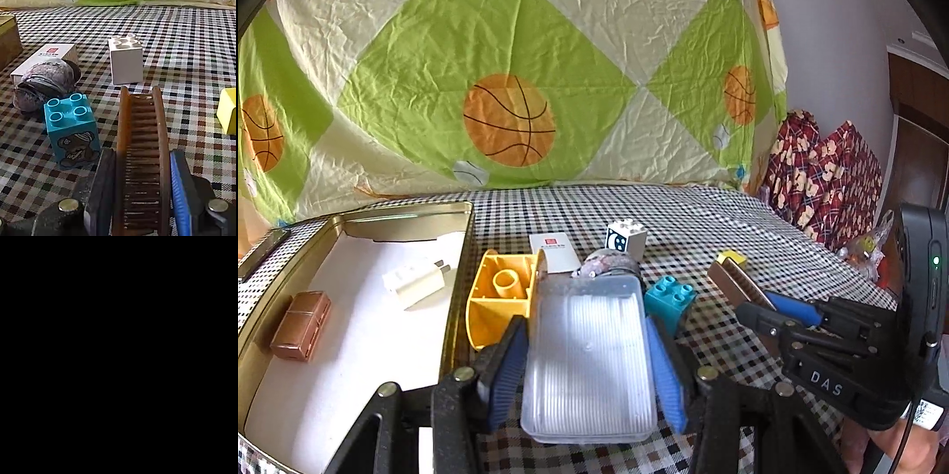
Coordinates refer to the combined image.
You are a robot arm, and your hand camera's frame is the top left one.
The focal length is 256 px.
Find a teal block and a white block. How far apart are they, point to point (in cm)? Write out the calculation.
Teal block: at (71, 133), depth ≈ 15.2 cm
White block: at (125, 60), depth ≈ 24.3 cm
Gap in the image plane ≈ 6.2 cm
Depth gap = 24.3 - 15.2 = 9.1 cm
Distance = sqrt(gap in the image plane^2 + depth gap^2) = sqrt(6.2^2 + 9.1^2) = 11.0 cm
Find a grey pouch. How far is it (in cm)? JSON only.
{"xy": [46, 83], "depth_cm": 18.1}
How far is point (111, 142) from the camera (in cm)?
18.9
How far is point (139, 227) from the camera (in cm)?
9.8
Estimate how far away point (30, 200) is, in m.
0.143
